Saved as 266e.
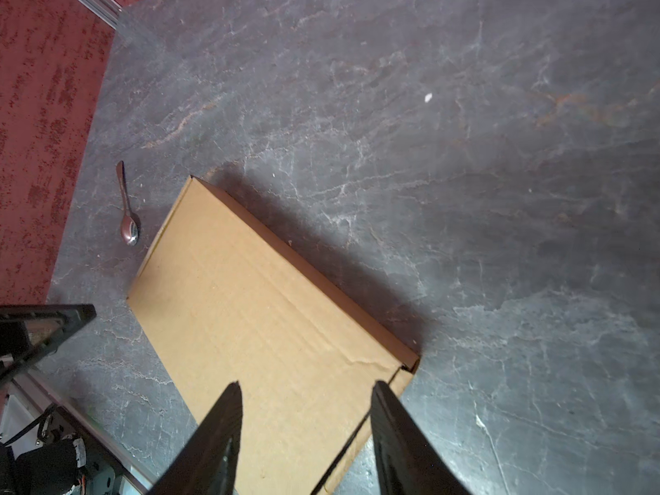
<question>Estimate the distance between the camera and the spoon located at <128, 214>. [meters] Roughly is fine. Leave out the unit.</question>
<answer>0.42</answer>
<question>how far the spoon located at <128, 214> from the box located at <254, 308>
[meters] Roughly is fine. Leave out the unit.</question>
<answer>0.33</answer>
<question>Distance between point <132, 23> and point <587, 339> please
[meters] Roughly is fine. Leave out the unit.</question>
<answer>0.82</answer>
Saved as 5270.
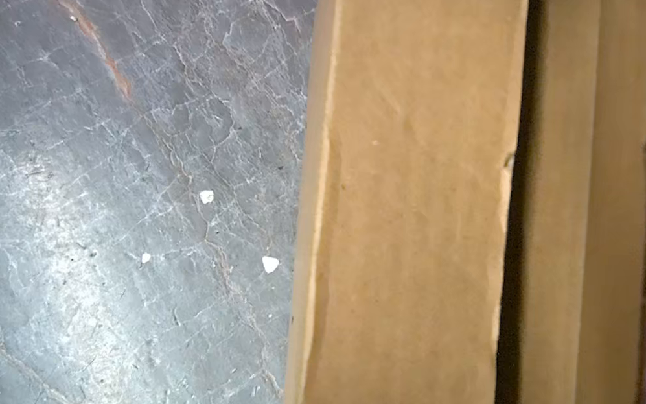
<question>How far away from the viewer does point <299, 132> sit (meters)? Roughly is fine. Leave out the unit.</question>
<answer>0.27</answer>
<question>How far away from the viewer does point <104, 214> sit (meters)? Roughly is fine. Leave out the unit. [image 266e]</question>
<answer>0.46</answer>
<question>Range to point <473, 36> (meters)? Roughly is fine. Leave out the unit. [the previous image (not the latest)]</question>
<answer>0.25</answer>
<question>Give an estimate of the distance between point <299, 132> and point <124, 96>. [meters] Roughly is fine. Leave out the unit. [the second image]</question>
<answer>0.09</answer>
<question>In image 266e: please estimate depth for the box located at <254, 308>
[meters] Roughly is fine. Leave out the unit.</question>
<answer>0.24</answer>
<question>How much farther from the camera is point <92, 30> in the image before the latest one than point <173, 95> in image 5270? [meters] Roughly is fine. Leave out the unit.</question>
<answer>0.29</answer>
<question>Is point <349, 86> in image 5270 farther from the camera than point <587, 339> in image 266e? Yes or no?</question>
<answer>No.</answer>
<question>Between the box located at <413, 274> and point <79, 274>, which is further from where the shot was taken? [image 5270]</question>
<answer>point <79, 274></answer>
